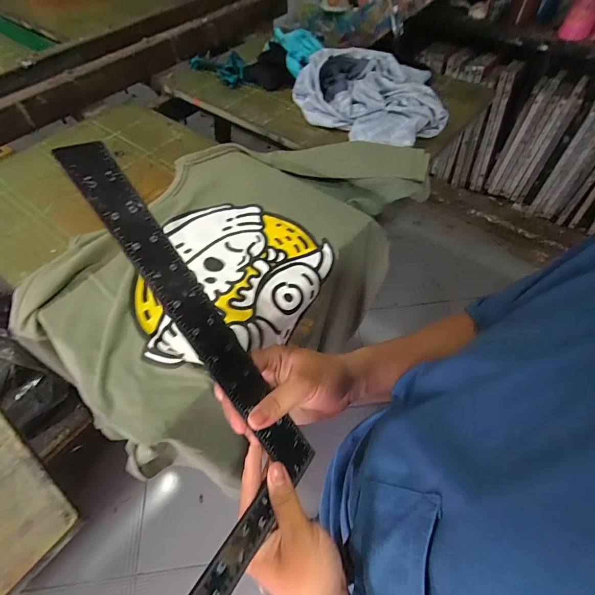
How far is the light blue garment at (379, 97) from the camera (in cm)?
66.3
